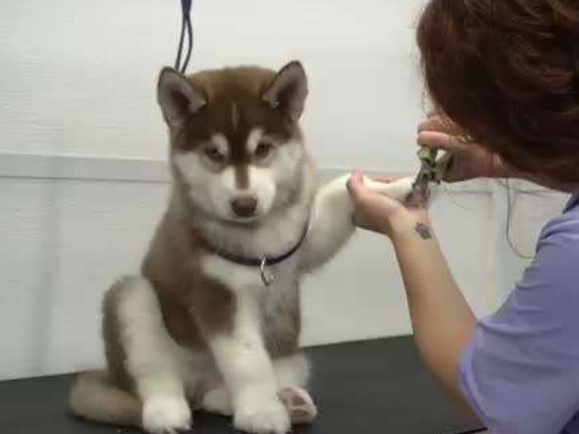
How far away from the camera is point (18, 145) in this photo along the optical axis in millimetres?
1346

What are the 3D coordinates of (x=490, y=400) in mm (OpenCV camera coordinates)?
(183, 168, 680)

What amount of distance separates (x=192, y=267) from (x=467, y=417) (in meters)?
0.42

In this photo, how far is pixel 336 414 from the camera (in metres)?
1.08

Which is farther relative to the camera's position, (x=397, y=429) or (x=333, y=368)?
(x=333, y=368)

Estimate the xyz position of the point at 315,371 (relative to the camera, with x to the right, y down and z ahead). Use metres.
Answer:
(0.05, 0.27, 1.34)

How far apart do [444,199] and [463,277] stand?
0.20 metres

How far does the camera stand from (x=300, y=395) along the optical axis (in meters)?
1.01

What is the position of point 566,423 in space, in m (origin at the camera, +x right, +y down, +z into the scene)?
(0.26, 0.20, 0.70)

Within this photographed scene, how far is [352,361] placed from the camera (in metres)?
1.43

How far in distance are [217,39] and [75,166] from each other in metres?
0.36

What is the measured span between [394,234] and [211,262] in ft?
0.79

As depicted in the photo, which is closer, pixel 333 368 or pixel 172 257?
pixel 172 257

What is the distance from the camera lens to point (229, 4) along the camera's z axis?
4.79 ft

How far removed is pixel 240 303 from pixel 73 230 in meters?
0.55

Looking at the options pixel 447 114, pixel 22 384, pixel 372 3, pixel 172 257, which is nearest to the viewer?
pixel 447 114

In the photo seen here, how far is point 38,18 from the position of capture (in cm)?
133

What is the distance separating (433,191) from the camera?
1.01m

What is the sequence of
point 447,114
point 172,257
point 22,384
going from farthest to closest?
point 22,384 > point 172,257 > point 447,114

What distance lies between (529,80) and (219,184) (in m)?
0.42

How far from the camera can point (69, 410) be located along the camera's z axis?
3.69 feet

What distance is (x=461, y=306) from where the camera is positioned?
79 centimetres

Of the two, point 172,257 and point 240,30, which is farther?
point 240,30
